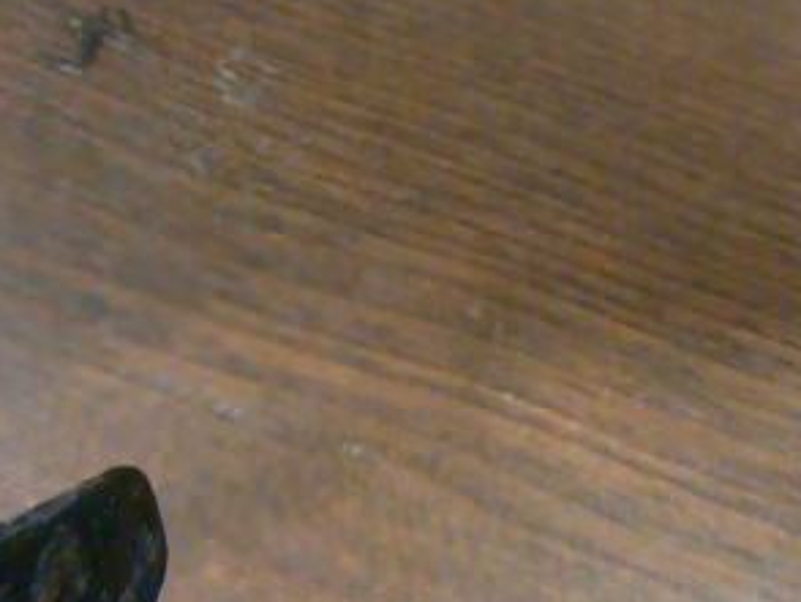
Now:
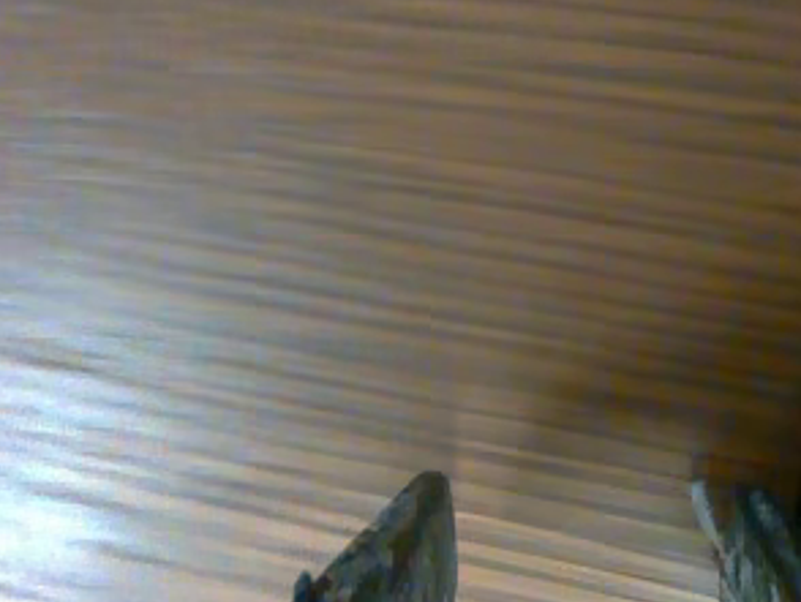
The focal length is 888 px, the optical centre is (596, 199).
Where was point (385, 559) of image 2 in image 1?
on the gripper
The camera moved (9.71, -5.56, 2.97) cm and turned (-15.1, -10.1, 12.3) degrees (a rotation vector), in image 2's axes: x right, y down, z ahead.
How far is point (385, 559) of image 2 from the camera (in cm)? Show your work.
Match in image 1: it moves with the camera, so can't triangulate
Depth ~ 7.2 cm
